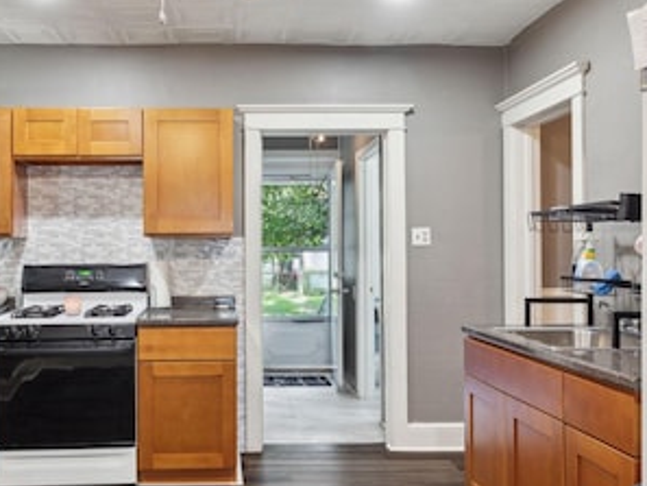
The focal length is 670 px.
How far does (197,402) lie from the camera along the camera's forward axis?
3419 millimetres

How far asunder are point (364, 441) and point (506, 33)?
262cm

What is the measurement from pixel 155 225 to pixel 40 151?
29.8 inches

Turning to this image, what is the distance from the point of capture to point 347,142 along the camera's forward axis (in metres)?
6.35

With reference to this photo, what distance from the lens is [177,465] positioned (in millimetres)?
3384

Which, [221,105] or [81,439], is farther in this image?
[221,105]

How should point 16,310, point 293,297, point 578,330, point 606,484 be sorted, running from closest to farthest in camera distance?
point 606,484 < point 578,330 < point 16,310 < point 293,297

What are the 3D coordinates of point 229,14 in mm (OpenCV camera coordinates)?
(-500, -1191, 3545)

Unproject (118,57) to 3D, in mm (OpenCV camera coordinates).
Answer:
(-1233, -1102, 3985)

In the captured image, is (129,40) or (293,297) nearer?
(129,40)

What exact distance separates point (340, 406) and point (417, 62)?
2722 mm

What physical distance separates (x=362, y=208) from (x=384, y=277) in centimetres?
145

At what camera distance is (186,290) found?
159 inches

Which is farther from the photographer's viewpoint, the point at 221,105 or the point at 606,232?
the point at 221,105

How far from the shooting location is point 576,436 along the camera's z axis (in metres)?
2.14

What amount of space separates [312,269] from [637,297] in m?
4.47

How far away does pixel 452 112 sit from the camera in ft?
14.0

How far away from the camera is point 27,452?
327 cm

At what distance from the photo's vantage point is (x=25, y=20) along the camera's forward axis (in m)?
3.54

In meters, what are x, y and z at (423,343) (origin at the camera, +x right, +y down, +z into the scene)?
(0.61, 0.63, 4.20)

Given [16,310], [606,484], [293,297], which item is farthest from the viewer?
[293,297]

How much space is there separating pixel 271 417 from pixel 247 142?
212cm

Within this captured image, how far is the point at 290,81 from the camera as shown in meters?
4.12
